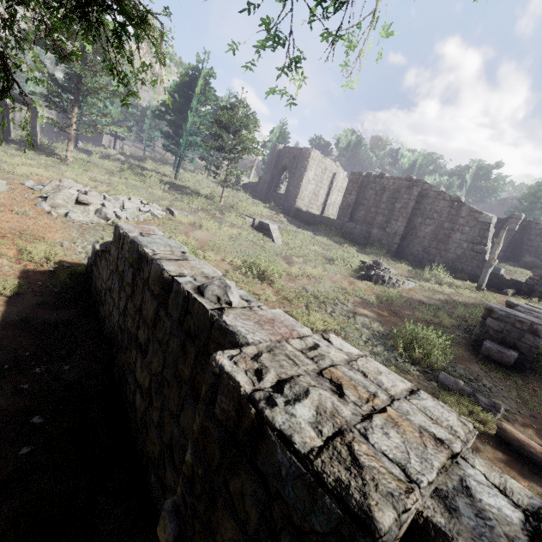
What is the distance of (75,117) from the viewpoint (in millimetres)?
18621

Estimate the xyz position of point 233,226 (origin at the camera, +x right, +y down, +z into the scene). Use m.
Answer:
(-2.20, -2.62, 16.23)

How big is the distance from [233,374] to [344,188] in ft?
113

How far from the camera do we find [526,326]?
26.4ft

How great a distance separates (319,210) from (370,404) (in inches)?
1220

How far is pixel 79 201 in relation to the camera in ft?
35.5

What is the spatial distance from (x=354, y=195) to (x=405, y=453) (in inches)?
963

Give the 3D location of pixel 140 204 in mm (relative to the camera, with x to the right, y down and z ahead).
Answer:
(-6499, -3316, 13638)

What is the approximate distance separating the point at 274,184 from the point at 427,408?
30.4 metres

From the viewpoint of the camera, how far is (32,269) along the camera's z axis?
668 cm

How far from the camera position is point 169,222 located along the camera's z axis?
12985 mm

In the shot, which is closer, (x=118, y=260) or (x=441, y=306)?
(x=118, y=260)

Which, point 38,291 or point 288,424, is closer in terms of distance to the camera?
point 288,424

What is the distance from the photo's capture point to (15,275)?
6339 mm

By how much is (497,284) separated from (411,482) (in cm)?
2019

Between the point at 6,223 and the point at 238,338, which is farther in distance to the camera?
the point at 6,223

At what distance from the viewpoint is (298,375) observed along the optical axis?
6.06 feet

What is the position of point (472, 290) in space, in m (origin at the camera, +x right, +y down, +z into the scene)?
(11.37, 1.07, 15.44)

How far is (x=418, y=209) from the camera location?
20.2 meters

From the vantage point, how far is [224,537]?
1.64 meters

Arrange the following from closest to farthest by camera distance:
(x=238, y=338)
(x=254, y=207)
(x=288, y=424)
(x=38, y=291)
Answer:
(x=288, y=424) → (x=238, y=338) → (x=38, y=291) → (x=254, y=207)

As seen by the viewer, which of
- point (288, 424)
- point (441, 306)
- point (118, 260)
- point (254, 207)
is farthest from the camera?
point (254, 207)

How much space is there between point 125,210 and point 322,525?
45.2 feet
